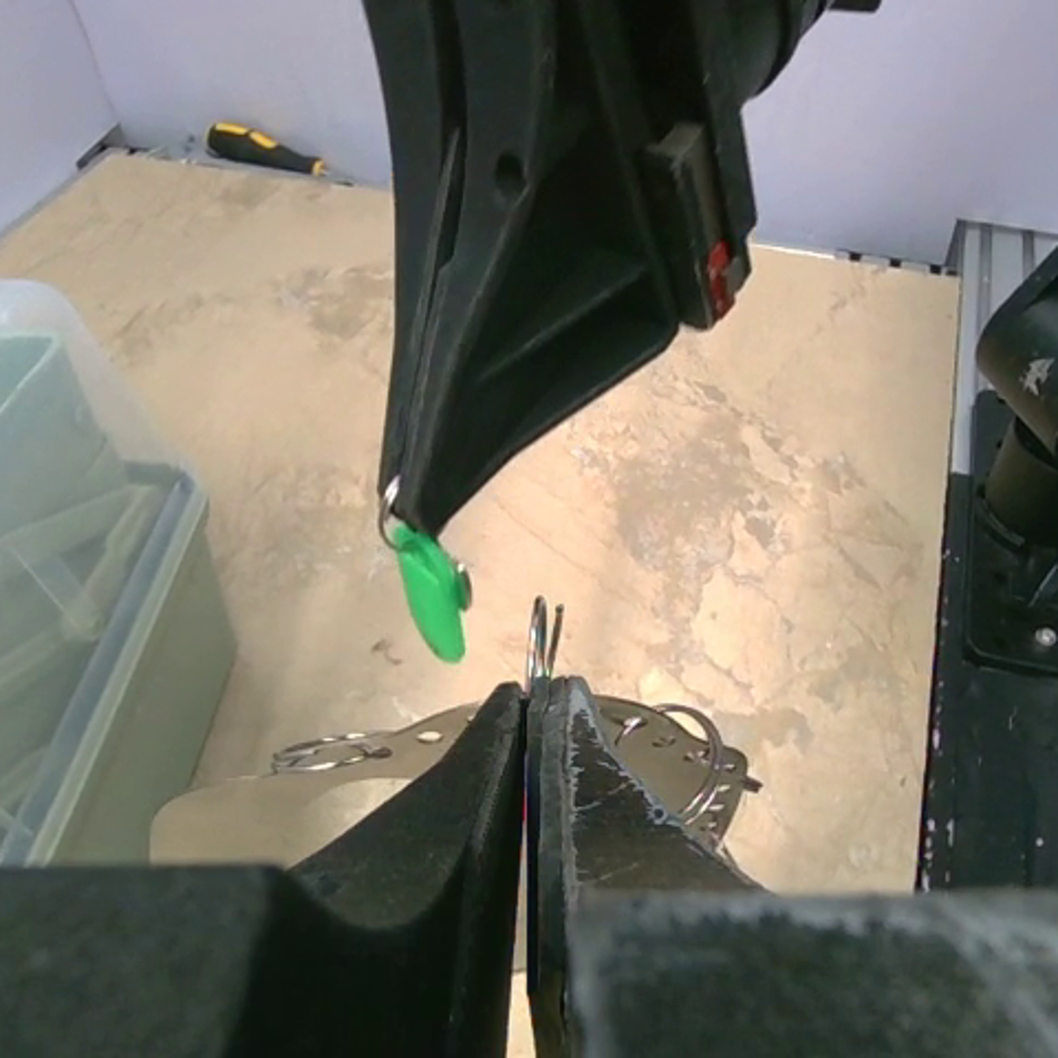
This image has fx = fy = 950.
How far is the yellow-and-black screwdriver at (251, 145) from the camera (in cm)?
81.9
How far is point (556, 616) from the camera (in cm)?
47.9
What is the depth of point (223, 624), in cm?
44.1
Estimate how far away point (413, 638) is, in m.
0.472
